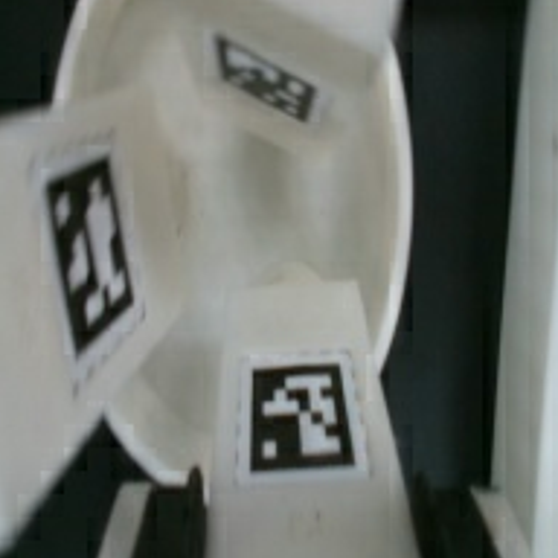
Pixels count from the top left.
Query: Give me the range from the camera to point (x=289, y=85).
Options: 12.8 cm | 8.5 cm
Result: 8.5 cm
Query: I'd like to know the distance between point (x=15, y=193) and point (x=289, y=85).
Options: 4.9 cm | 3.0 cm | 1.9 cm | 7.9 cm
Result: 4.9 cm
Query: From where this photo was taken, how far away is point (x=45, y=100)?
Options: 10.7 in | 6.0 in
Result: 6.0 in
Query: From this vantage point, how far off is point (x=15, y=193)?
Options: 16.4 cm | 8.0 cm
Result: 8.0 cm
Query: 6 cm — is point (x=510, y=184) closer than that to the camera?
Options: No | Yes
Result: No
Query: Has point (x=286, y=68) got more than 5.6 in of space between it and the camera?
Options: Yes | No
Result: No
